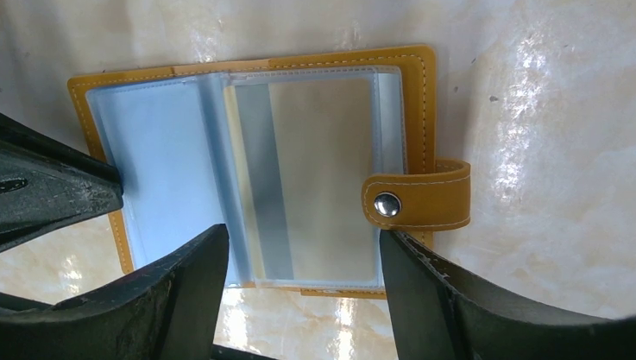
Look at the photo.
Pick the nearer of the spot at [533, 78] and the spot at [366, 255].
spot at [533, 78]

Find the depth of the spot at [538, 147]. Give it in inches.
5.1

How far does the spot at [464, 165] lie from the point of view of this shot, in inches?
5.3

I'd like the distance from the camera to the spot at [373, 205]. Give it in inches.
5.2

